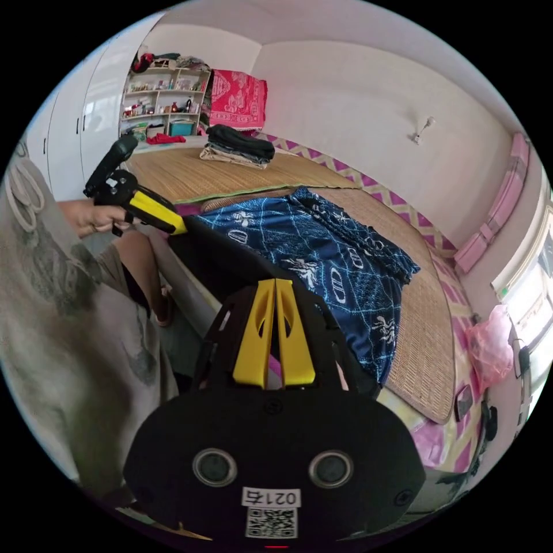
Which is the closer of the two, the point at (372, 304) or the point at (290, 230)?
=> The point at (372, 304)
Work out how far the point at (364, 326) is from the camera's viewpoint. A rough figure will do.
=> 30 centimeters
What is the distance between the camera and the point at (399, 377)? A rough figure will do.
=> 25 centimeters
